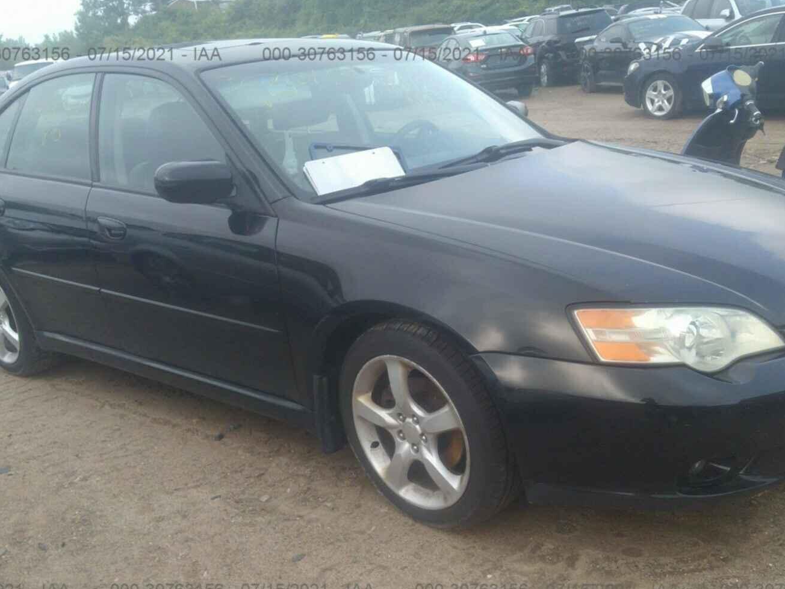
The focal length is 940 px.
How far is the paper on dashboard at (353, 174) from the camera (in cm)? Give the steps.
Endpoints: (307, 179), (398, 159)
Real span ≈ 35.0 cm
Span in pixels = √((398 - 307)² + (179 - 159)²) = 93 px
Distance from the camera = focal length × real span / span in pixels = 940 × 35.0 / 93 = 353.8 cm
